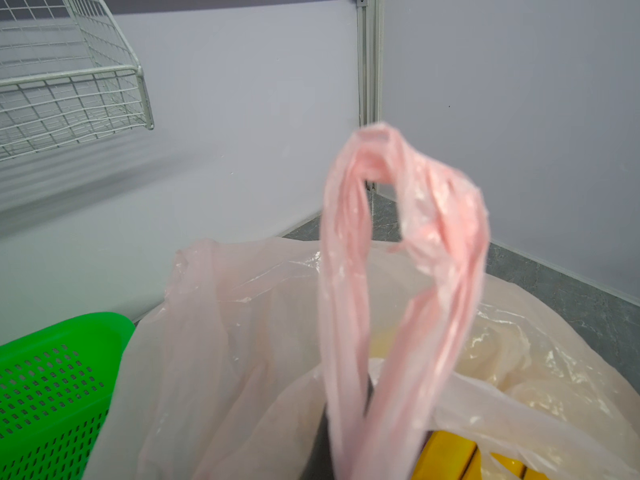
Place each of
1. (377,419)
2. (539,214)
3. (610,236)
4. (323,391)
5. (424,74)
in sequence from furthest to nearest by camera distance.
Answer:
1. (424,74)
2. (539,214)
3. (610,236)
4. (323,391)
5. (377,419)

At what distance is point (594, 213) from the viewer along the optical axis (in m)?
0.37

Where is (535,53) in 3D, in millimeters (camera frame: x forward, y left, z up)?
(365, -317, 258)

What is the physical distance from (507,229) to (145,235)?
615 millimetres

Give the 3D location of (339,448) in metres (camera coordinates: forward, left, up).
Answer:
(0.068, -0.005, -0.049)

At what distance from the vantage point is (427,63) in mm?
486

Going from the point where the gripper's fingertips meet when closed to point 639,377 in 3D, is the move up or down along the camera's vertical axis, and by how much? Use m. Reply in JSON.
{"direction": "down", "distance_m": 0.098}

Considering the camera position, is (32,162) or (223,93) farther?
(223,93)

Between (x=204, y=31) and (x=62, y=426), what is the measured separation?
48.1 cm

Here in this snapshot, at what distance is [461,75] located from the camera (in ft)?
1.48

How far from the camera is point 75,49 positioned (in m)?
0.32

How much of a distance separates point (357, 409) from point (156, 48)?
451 mm

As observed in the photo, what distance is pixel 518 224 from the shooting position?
45.8 cm

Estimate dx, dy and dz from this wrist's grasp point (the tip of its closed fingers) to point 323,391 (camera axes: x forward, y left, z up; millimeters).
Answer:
(34, 7, -18)

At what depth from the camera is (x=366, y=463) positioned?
6.1 centimetres

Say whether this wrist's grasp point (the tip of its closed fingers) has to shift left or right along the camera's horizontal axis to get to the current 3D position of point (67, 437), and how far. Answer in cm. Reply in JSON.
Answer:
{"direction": "left", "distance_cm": 27.8}

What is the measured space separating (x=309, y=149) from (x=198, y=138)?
0.702 feet

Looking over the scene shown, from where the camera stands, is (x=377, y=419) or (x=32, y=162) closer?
(x=377, y=419)

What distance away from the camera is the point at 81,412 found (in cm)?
33.5

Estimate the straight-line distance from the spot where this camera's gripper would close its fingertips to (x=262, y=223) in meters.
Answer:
0.48

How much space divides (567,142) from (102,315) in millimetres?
645

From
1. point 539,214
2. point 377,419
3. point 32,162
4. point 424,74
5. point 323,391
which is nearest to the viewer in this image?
point 377,419

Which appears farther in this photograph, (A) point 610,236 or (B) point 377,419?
(A) point 610,236

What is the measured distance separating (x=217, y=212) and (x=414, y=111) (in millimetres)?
430

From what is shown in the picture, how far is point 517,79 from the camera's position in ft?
1.29

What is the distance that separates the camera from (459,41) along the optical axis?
1.421 feet

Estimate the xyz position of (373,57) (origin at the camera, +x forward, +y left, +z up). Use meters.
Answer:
(0.546, -0.113, 0.356)
